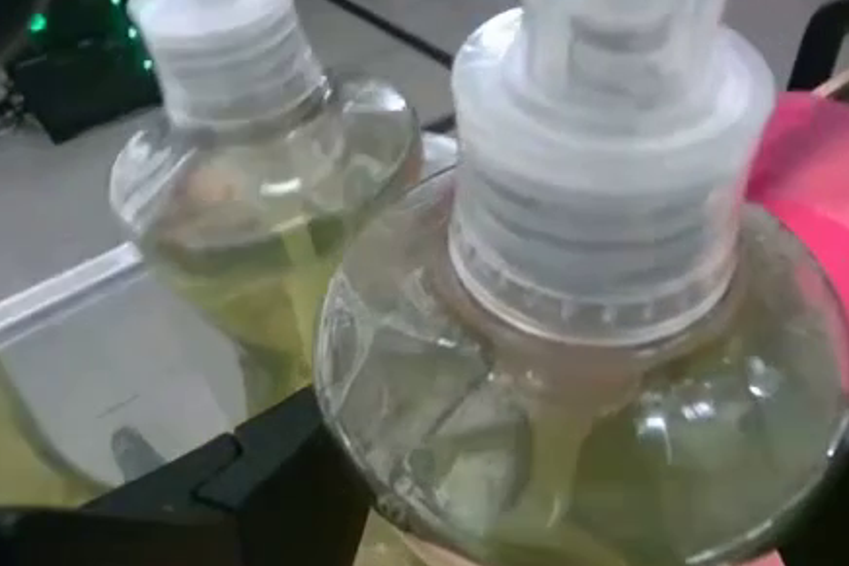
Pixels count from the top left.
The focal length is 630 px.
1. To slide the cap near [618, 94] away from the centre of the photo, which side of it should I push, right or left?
left
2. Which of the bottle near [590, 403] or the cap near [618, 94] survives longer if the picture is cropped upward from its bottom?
the cap
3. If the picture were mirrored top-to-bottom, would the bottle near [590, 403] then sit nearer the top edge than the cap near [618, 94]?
yes
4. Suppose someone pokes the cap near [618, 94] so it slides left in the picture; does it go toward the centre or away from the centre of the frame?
toward the centre
